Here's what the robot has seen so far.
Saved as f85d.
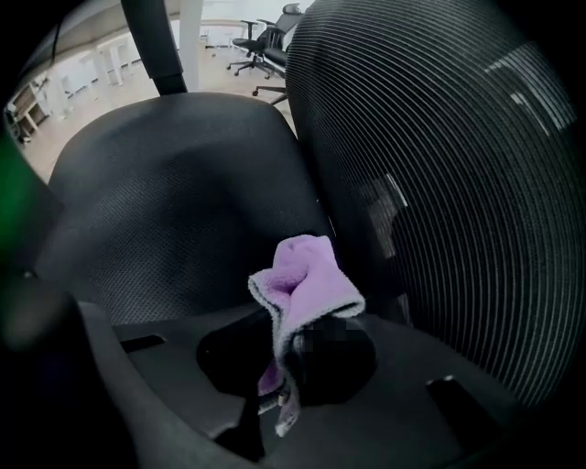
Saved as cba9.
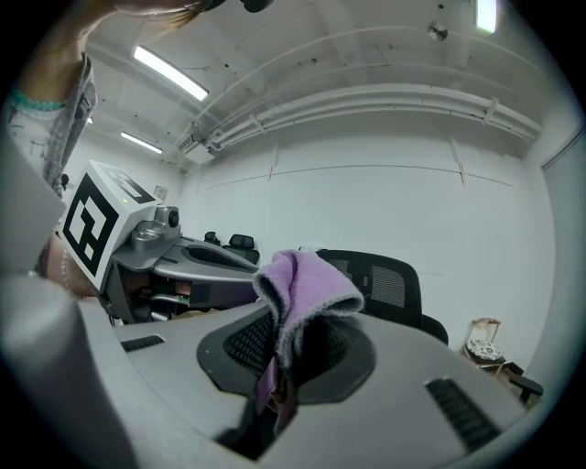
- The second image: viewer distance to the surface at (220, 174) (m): 2.654
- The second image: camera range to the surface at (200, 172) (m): 3.226
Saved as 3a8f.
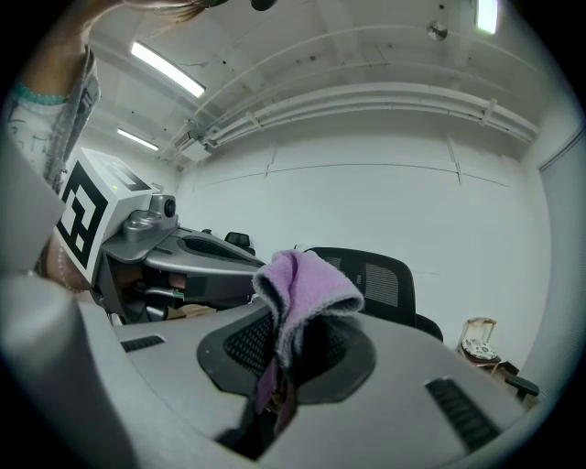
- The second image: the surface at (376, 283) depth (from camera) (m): 0.294
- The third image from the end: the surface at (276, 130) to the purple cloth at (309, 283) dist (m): 0.196
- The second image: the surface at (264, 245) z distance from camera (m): 1.772
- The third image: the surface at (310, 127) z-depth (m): 1.759
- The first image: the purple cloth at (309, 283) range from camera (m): 0.090
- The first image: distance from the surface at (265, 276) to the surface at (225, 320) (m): 0.035
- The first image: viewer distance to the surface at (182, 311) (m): 0.077
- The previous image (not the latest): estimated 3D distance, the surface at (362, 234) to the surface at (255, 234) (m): 1.330
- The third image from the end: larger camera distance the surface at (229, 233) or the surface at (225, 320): surface at (229, 233)
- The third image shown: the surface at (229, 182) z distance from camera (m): 2.298
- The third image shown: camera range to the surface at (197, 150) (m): 2.414
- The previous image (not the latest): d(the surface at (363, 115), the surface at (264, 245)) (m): 2.263
